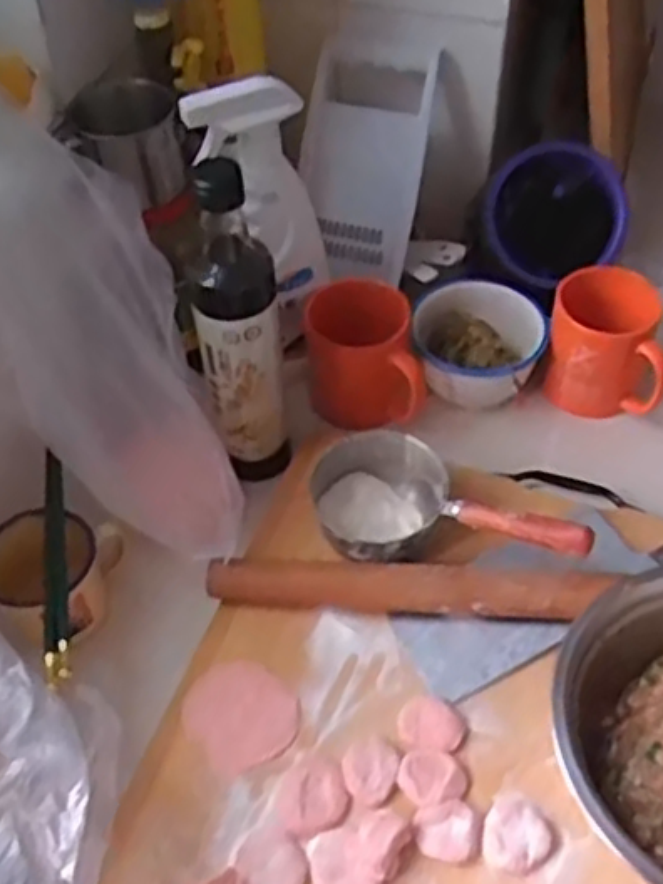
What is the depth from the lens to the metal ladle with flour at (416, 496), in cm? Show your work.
Edge pixels: (325, 534), (590, 527)
Physical size across the line of sight ≈ 17.7 cm
Size in pixels = sqrt((590 - 325)^2 + (534 - 527)^2) = 265 px
Focal length ≈ 970 px
Depth = focal length * physical size / size in pixels = 970 * 17.7 / 265 = 64.8 cm
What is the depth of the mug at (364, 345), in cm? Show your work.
Edge pixels: (361, 278), (361, 430)
Physical size across the line of sight ≈ 12.2 cm
Size in pixels = 430 - 278 = 152 px
Depth = focal length * physical size / size in pixels = 970 * 12.2 / 152 = 77.9 cm
